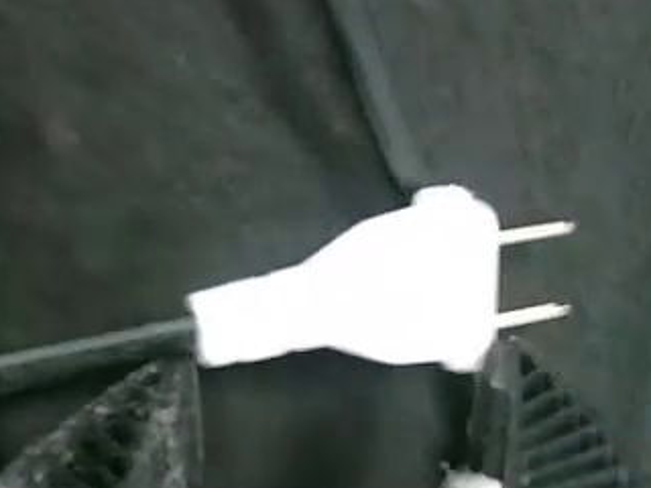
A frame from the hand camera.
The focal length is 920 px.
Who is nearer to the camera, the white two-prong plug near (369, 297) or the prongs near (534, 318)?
It looks like the white two-prong plug is nearer.
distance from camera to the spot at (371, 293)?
The camera is 12.7 cm from the spot at (371, 293).
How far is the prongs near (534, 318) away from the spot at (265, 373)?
Just about 4.9 cm.
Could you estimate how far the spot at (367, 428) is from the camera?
The spot at (367, 428) sits about 14.6 cm away.
